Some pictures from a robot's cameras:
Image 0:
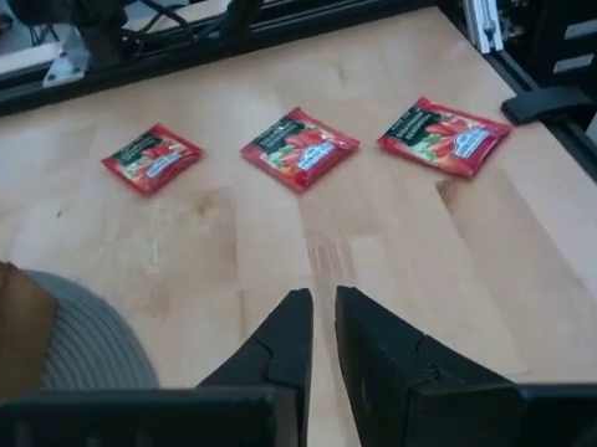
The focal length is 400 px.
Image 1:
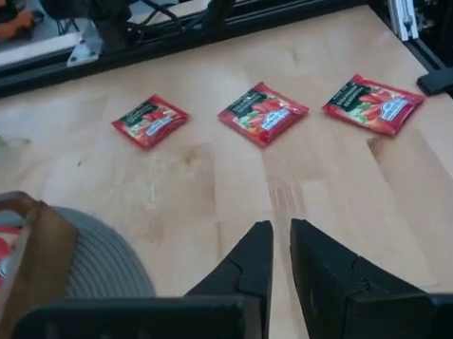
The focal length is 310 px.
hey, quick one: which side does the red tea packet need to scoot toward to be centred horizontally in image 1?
Left.
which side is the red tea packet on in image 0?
Right.
